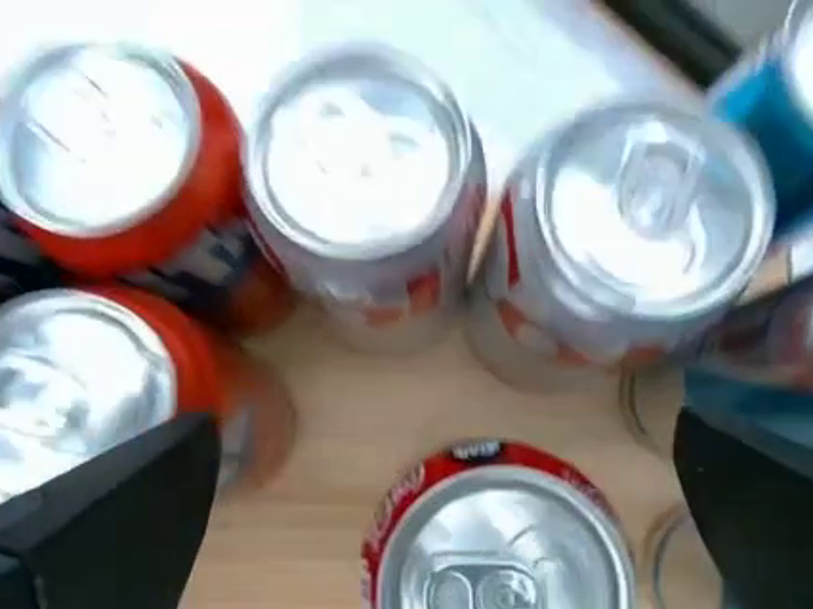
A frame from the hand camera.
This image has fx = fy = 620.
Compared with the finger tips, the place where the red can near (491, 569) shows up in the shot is lower.
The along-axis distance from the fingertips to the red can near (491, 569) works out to 1.5cm.
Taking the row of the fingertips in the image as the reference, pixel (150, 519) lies below it.
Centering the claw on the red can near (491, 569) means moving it 1.2cm right and 4.0cm down.
